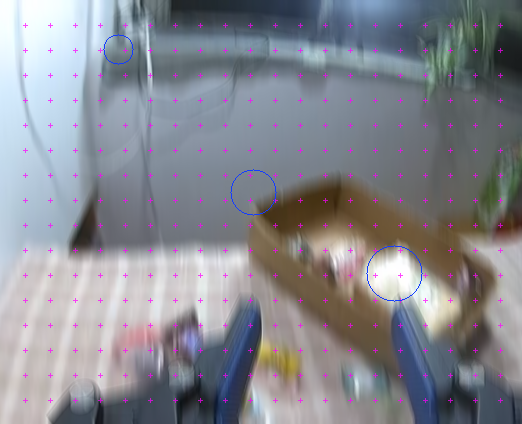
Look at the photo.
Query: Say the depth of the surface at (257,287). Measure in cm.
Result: Roughly 37.9cm.
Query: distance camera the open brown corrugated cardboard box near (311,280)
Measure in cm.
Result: I'd estimate 32.4cm.
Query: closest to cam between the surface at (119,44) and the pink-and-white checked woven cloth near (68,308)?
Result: The pink-and-white checked woven cloth near (68,308) is nearer the lens.
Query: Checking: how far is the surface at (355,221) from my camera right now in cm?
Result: 47.3cm, roughly.
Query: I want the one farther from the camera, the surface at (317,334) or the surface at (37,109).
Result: It would be the surface at (37,109).
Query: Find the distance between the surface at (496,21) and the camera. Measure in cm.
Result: 124.9cm, roughly.
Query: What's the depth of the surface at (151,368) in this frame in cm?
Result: Estimated at 26.1cm.
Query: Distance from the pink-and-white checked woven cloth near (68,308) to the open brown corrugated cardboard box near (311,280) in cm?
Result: ~26.3cm
